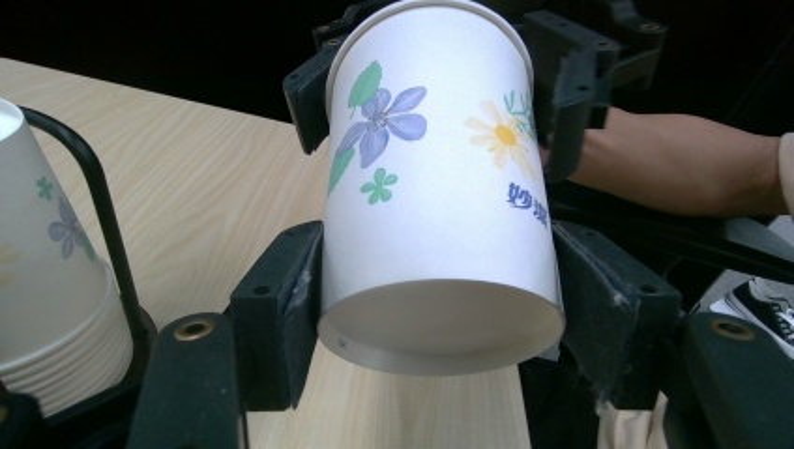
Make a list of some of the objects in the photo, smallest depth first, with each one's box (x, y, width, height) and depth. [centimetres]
black wire cup holder: [19, 107, 138, 277]; 22.1 cm
shoe: [708, 279, 86, 80]; 131.7 cm

